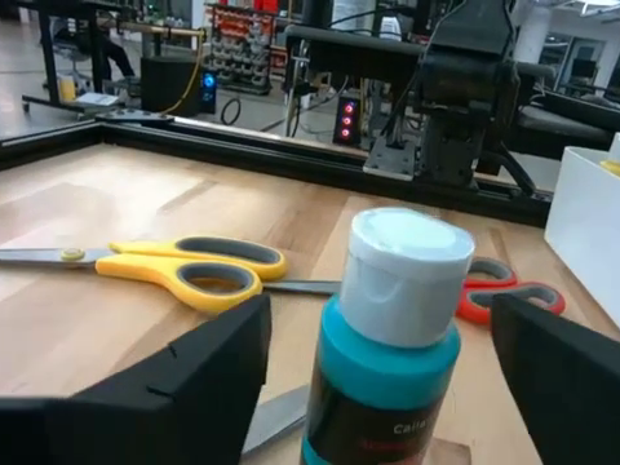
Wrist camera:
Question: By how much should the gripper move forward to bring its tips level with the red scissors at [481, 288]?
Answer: Approx. 134 mm.

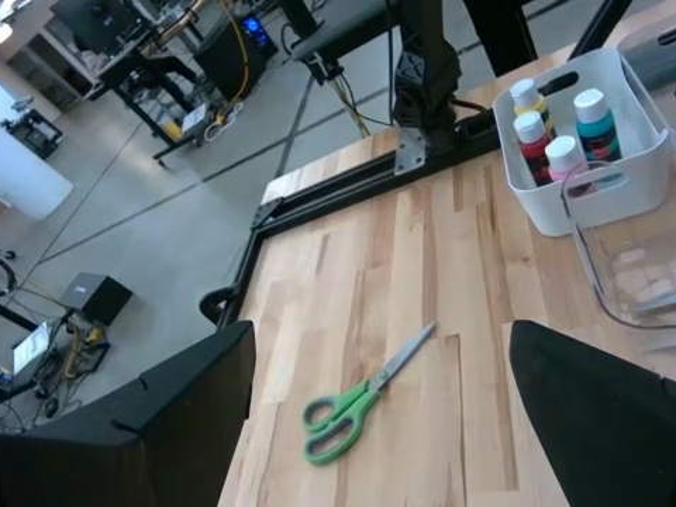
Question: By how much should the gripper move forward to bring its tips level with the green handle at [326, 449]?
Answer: Approx. 280 mm.

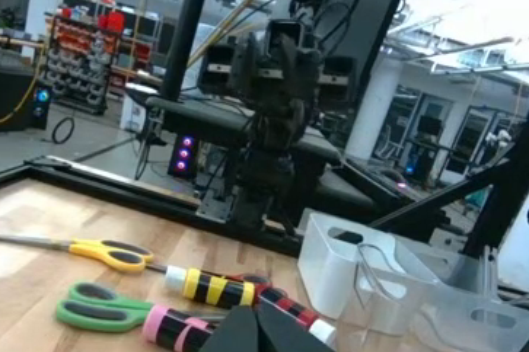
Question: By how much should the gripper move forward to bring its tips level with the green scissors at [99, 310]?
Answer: Approx. 283 mm.

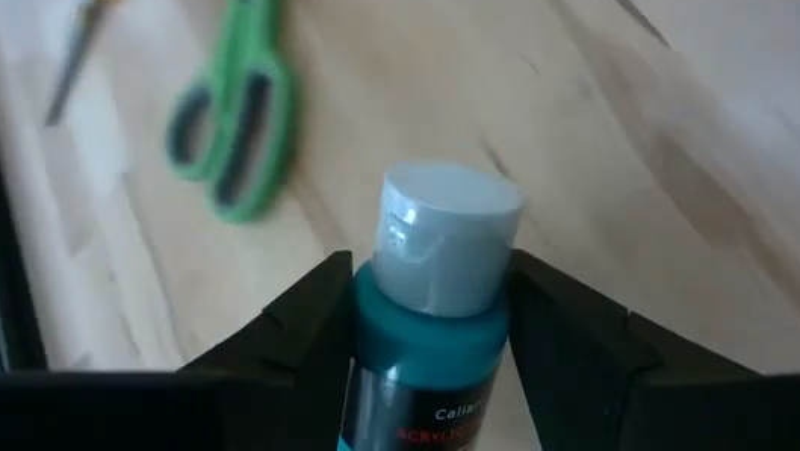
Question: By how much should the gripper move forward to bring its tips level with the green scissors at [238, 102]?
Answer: Approx. 107 mm.

